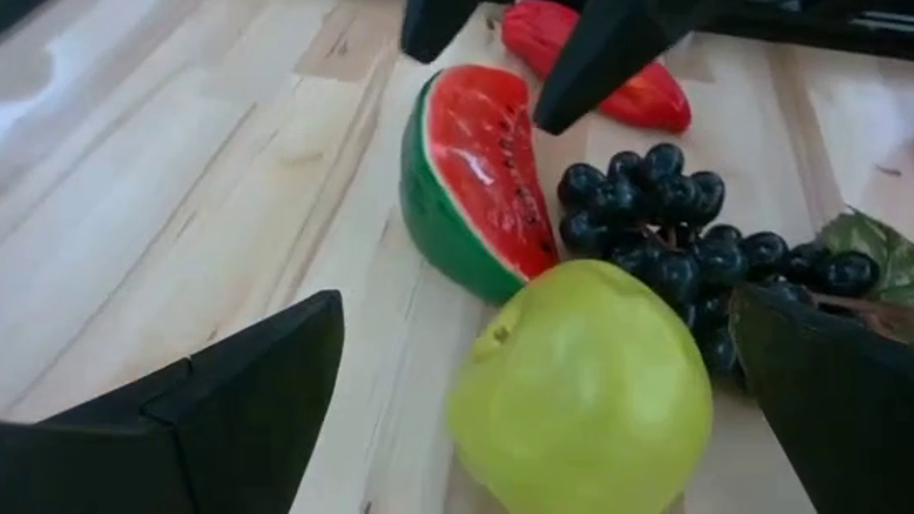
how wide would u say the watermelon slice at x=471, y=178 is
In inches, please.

Approx. 2.5 in

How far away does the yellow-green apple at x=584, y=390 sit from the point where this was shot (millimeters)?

Approx. 131 mm

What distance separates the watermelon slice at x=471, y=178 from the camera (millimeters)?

Approx. 223 mm

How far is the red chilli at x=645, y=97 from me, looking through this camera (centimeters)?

Approx. 28.4 cm

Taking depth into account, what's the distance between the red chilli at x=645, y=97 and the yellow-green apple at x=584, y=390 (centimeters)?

Approx. 19.6 cm

